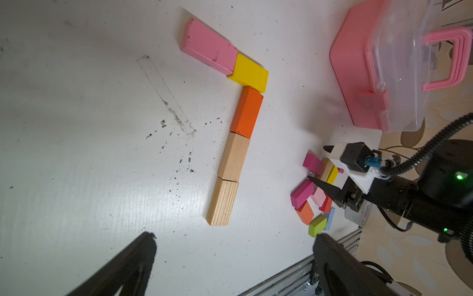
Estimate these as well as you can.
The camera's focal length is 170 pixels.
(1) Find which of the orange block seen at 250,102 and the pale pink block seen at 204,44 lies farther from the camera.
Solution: The more distant is the orange block.
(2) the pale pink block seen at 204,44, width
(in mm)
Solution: Looks like 33 mm.
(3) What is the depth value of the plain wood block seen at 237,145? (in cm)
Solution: 22.1 cm.
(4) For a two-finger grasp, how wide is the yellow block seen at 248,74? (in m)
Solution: It measures about 0.032 m.
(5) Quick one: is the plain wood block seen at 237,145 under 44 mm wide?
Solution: Yep
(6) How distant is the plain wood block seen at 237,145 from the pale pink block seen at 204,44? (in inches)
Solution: Approximately 4.5 in.
